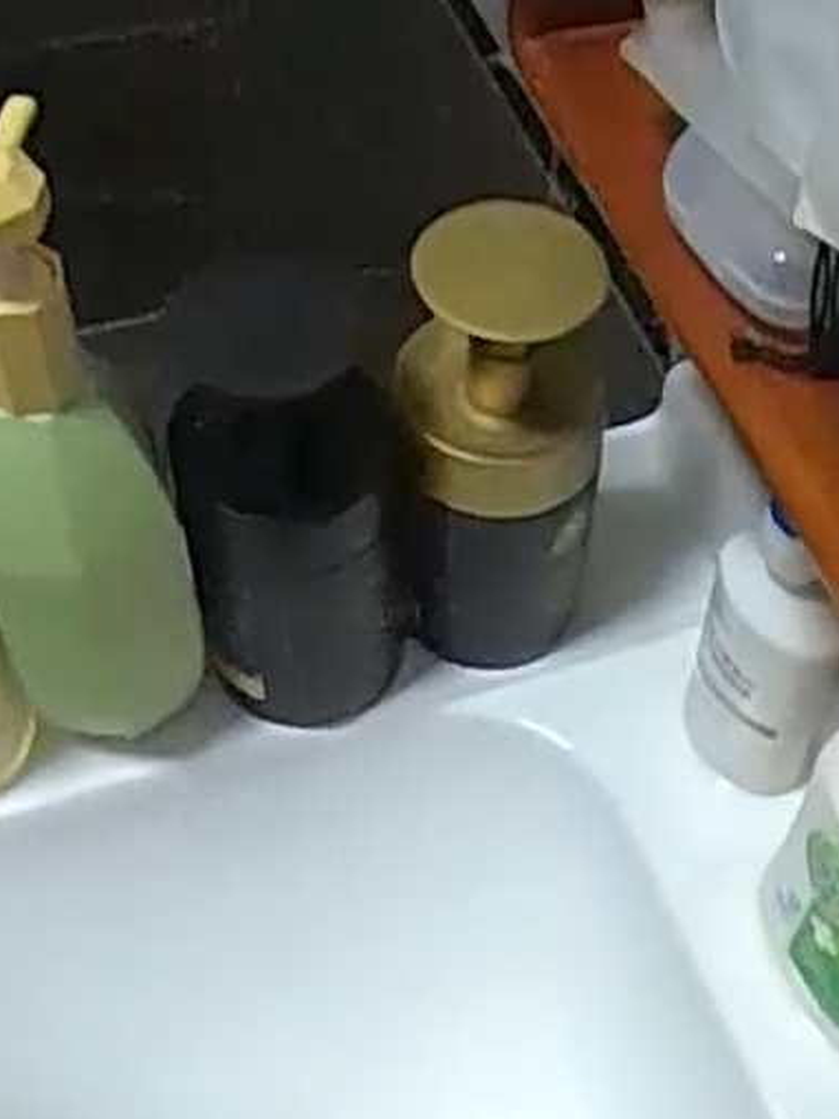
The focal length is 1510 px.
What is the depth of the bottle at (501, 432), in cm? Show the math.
Edges: (507, 198), (489, 670)
Physical size ≈ 19.1 cm
Apparent size = √((507 − 489)² + (670 − 198)²) = 472 px
Distance from the camera = focal length × physical size / apparent size = 1510 × 19.1 / 472 = 61.1 cm
